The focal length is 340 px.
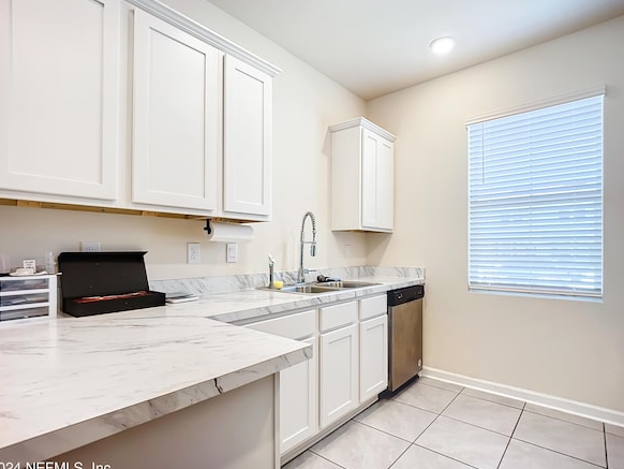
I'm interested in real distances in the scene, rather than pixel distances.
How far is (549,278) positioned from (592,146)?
981 millimetres

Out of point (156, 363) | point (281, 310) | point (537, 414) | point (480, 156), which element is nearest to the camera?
point (156, 363)

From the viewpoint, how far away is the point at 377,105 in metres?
3.55

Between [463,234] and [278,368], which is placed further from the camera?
[463,234]

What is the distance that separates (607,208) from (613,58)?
1.03 m

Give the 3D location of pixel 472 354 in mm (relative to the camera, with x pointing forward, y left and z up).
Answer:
(2848, -1357, -1015)

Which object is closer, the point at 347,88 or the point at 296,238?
the point at 296,238

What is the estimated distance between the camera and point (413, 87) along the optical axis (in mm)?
3260

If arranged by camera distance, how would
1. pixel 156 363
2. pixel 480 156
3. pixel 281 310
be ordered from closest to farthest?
pixel 156 363, pixel 281 310, pixel 480 156

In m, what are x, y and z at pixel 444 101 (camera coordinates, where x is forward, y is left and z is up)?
(3.06, -1.20, 1.20)

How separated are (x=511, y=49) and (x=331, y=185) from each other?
5.85 feet

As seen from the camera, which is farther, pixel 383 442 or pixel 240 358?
pixel 383 442

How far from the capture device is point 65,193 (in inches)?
52.7

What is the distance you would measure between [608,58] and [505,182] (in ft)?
3.34

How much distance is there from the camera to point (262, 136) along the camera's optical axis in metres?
2.07

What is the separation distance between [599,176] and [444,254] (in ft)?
4.02

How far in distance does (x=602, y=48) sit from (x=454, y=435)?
2789 millimetres

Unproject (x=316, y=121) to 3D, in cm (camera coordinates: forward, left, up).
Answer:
(299, -4, 99)

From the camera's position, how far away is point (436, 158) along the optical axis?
310 centimetres

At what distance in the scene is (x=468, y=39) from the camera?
2.52m

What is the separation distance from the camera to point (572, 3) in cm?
213

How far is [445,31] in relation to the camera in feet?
7.99

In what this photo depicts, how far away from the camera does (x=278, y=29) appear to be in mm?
2477
